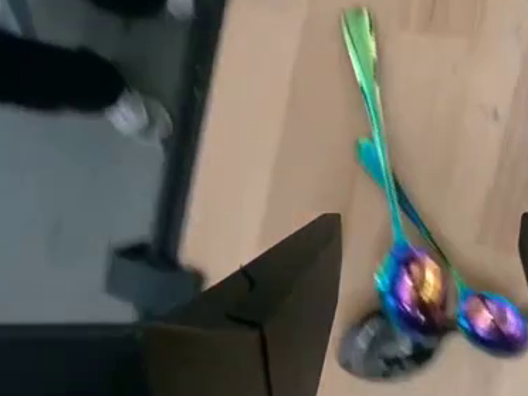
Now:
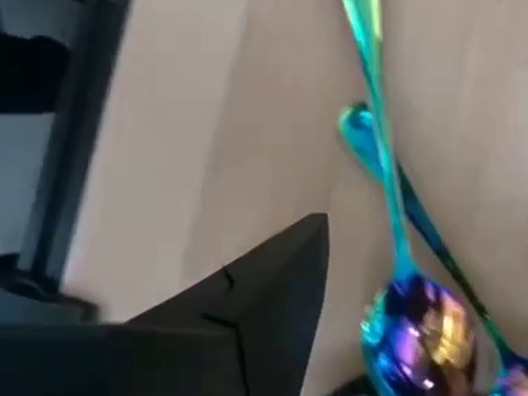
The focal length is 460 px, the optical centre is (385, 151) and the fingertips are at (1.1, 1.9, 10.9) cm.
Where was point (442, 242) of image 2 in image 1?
[423, 223]
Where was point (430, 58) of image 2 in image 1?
[412, 105]
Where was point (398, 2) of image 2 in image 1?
[390, 70]
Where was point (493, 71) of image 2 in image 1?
[453, 113]
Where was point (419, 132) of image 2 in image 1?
[407, 153]
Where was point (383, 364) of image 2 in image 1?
[391, 303]
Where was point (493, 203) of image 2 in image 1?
[455, 197]
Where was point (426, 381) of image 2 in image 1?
[418, 313]
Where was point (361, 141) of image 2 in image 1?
[369, 161]
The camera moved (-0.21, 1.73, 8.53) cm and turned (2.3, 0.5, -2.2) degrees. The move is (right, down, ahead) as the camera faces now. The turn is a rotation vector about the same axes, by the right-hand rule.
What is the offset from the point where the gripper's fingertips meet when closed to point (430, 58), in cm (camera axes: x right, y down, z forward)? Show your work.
Match in image 1: (412, 105)
Lens distortion: small
With the camera's turn undone = (412, 105) rotated by (-2.3, -0.5, 2.2) degrees = (409, 125)
Parallax in y = 125 - 58 = 67 px
Pixels from centre = 125 - 151 = -26 px
Depth = (focal length * move down - pixels from centre * move ahead) / parallax = (460 * 1.73 - (-26) * 8.53) / 67 = (795.8 - (-221.78)) / 67 = 1017.58 / 67 = 15.2 cm
Right of the camera = (x - centre x) * depth / focal length = (430 - 385) * 15.2 / 460 = 1.5 cm
Down from the camera = (y - centre y) * depth / focal length = (58 - 151) * 15.2 / 460 = -3.1 cm
Offset = (right, down, depth) - fingertips = (1.5, -3.1, 15.2) - (1.1, 1.9, 10.9) = (0.4, -5.0, 4.3) cm
Would closing now pinch that exact spot? no
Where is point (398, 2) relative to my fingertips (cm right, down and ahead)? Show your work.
Match in image 1: (390, 70)
Lens distortion: small
With the camera's turn undone = (390, 70) rotated by (-2.3, -0.5, 2.2) degrees = (389, 89)
Parallax in y = 89 - 2 = 87 px
Pixels from centre = 89 - 151 = -62 px
Depth = (focal length * move down - pixels from centre * move ahead) / parallax = (460 * 1.73 - (-62) * 8.53) / 87 = (795.8 - (-528.86)) / 87 = 1324.66 / 87 = 15.2 cm
Right of the camera = (x - centre x) * depth / focal length = (398 - 385) * 15.2 / 460 = 0.4 cm
Down from the camera = (y - centre y) * depth / focal length = (2 - 151) * 15.2 / 460 = -4.9 cm
Offset = (right, down, depth) - fingertips = (0.4, -4.9, 15.2) - (1.1, 1.9, 10.9) = (-0.7, -6.8, 4.3) cm
Would closing now pinch that exact spot? no
